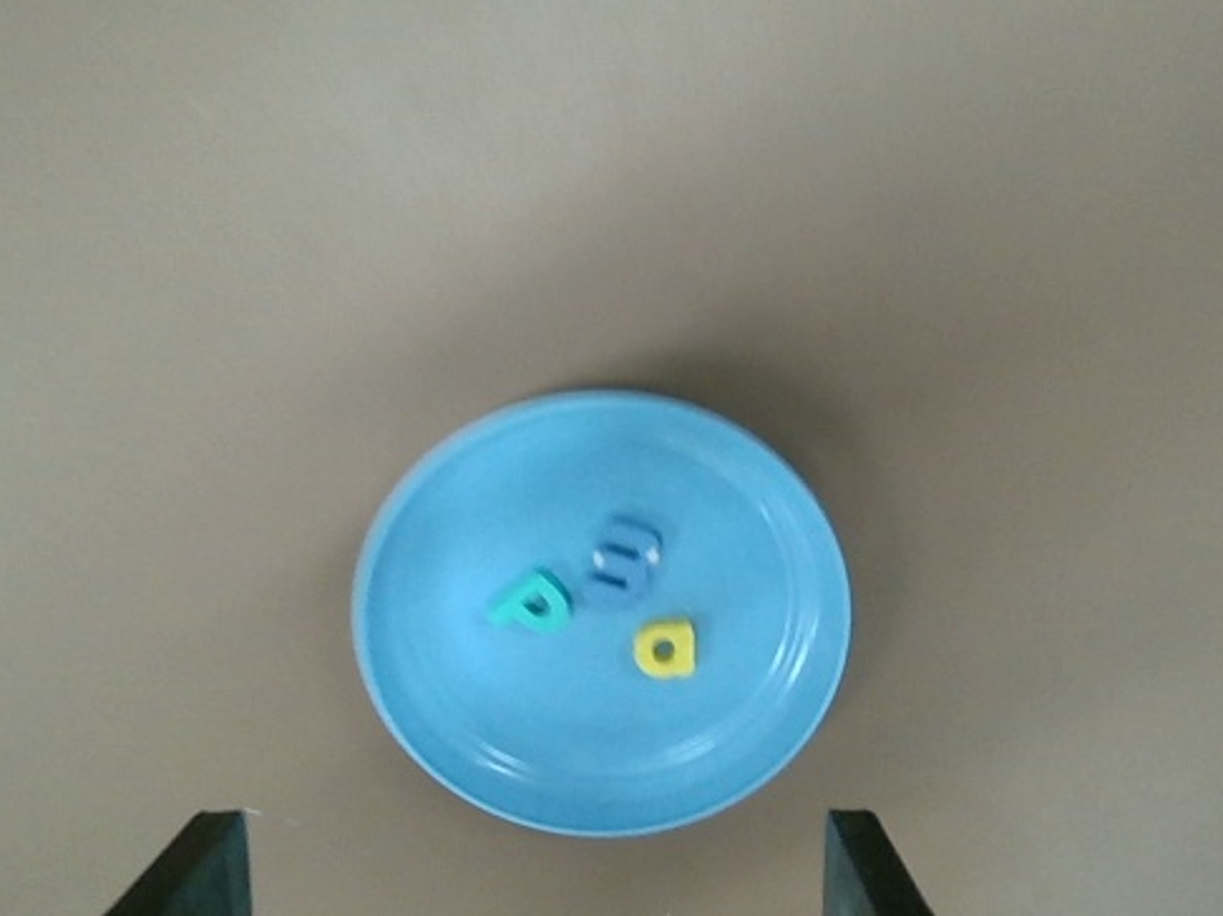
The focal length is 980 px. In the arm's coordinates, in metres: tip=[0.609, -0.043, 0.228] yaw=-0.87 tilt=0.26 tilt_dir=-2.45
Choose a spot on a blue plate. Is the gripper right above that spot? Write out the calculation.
Blue plate: at (522, 718)
Where the gripper would land: (574, 426)
Error right in the picture ≈ -0.026 m
Error up in the picture ≈ -0.131 m
Picture right, in the arm's axes = (cos(yaw), sin(yaw)) = (cos(-0.87), sin(-0.87)) = (0.645, -0.764)
Picture up, in the arm's axes = (-sin(yaw), cos(yaw)) = (0.764, 0.645)
Move = error right · picture right + error up · picture up = -0.026 · (0.645, -0.764) + (-0.131) · (0.764, 0.645) = (-0.117, -0.065) m
New position = tip + move = (0.609, -0.043) + (-0.117, -0.065) = (0.492, -0.108) m
Length of the move = √((-0.117)² + (-0.065)²) = 0.134 m
Lined up (within 0.02 m)? 0.134 ≥ 0.02, so no
